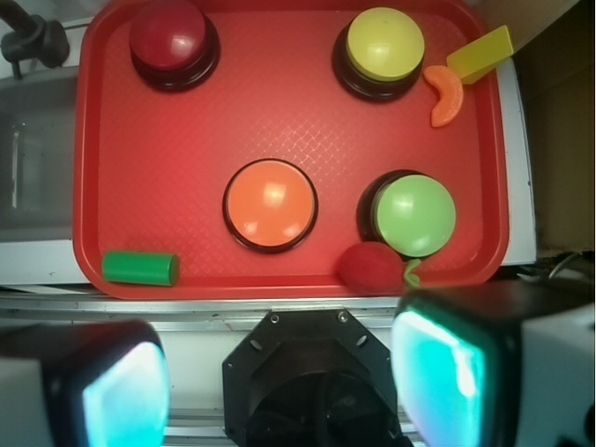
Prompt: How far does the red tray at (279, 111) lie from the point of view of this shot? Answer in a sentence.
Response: It's about 0.290 m away.

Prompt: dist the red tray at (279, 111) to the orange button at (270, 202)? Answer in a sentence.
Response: I get 0.096 m.

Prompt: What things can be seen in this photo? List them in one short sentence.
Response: There are four round push buttons, a green cylinder, a yellow block, a curved orange piece and a red radish-like object on a tray, with the gripper's two fingers below.

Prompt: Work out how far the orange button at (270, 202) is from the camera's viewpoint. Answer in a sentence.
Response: I'd say 0.256 m.

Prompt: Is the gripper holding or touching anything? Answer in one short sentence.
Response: No, the gripper isn't holding or touching anything.

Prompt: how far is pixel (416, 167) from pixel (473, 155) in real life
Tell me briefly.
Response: roughly 0.061 m

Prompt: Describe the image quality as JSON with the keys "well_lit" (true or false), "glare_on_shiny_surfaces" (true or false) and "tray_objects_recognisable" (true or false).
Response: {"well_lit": true, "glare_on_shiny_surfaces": true, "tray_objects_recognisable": true}

